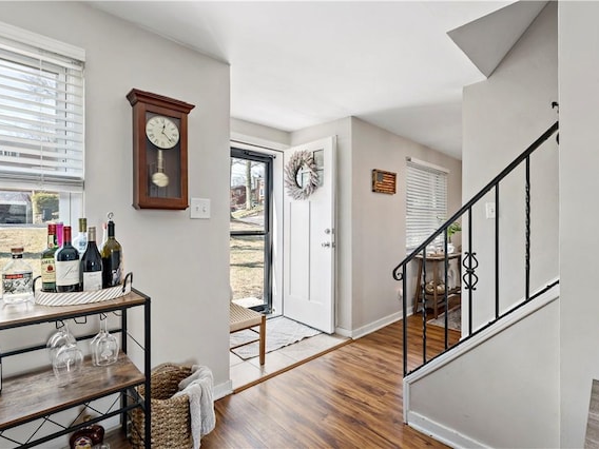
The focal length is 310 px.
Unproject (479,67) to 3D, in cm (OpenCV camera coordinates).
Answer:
(130, -113, 223)

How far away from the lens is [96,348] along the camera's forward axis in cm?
150

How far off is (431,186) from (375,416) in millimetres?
3628

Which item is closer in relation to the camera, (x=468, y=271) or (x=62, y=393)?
(x=62, y=393)

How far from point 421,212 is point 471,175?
207 centimetres

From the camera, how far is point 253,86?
2579 millimetres

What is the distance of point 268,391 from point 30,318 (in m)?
1.57

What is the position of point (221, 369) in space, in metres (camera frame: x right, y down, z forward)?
(-0.53, 1.00, 2.18)

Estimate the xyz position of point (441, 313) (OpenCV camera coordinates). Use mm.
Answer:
(1860, 1165, 4043)

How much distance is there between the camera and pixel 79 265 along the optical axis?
1.40 meters

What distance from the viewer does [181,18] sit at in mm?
1736

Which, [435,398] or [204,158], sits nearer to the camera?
[435,398]

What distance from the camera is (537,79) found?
2132 mm

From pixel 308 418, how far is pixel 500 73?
2.79 meters

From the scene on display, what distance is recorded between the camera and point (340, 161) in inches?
132

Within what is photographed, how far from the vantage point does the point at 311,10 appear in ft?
5.38

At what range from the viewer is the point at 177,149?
6.10ft

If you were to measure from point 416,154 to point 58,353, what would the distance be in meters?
4.14

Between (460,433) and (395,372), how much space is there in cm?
89

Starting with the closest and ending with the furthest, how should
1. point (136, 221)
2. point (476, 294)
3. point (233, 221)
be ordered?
point (136, 221), point (476, 294), point (233, 221)

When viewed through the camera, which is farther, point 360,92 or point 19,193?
point 360,92

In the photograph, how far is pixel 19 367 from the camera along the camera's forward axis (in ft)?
4.75

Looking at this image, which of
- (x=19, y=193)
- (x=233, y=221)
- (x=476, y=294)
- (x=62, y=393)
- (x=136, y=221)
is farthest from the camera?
(x=233, y=221)
